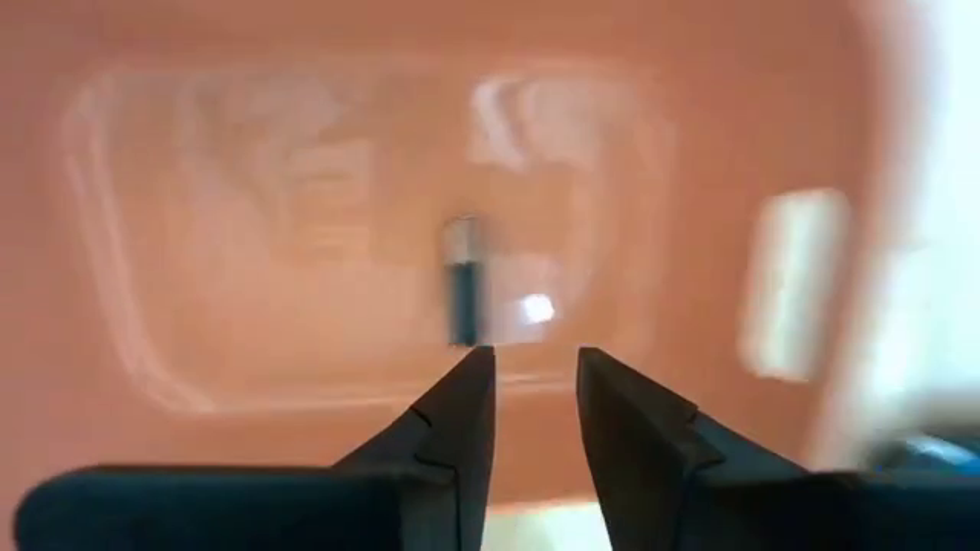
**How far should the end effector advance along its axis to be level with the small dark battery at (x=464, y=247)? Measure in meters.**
0.065 m

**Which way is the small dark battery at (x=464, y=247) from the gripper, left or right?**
Left

